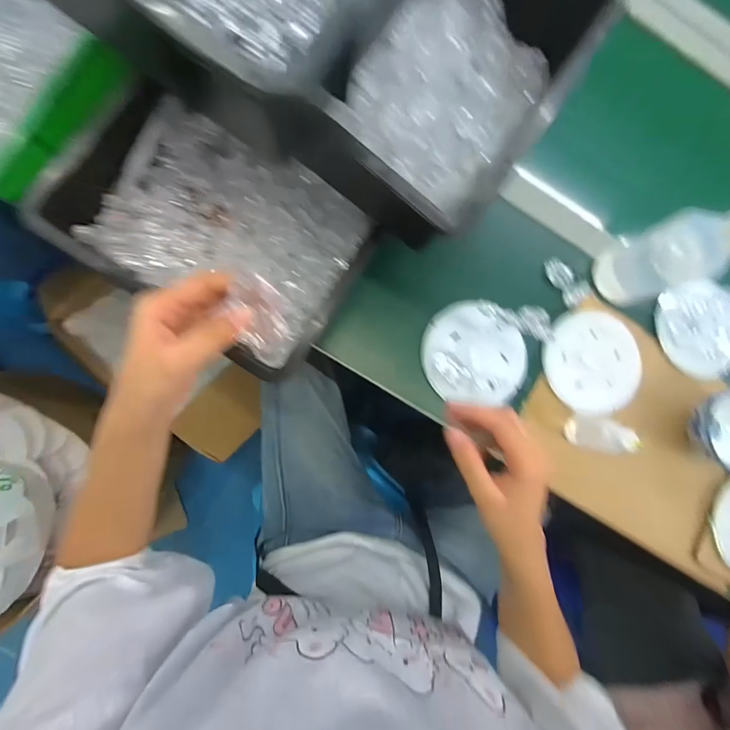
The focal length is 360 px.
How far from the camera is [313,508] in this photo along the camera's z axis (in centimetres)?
54.3

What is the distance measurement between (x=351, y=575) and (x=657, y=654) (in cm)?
56.9

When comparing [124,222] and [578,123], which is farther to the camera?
[578,123]

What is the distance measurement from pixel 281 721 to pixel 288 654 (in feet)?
0.159

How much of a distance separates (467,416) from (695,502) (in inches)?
16.48

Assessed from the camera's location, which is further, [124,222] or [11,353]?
[11,353]

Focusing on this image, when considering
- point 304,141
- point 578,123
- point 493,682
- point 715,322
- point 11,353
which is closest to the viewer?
point 304,141

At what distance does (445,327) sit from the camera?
449mm

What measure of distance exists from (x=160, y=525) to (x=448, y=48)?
1.314 meters

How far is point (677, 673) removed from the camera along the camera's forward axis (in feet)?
1.913

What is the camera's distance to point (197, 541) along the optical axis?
1171 mm

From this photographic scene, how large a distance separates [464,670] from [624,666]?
634 millimetres

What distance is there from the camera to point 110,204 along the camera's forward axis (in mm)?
366

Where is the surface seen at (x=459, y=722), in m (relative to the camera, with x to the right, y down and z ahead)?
(0.064, 0.243, 0.245)

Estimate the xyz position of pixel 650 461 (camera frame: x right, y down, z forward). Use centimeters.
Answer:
(39.4, 13.3, 49.8)

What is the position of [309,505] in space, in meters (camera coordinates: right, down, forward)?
(-0.083, 0.212, 0.543)

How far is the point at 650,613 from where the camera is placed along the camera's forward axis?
60.9 cm

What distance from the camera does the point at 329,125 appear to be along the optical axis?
26.4 centimetres

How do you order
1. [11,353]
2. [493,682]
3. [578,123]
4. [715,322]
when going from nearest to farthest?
[493,682], [715,322], [578,123], [11,353]

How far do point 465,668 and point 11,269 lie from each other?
141.9 centimetres

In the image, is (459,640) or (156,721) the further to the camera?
(459,640)

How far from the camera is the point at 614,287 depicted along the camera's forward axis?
1.575 ft

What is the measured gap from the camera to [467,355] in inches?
17.21
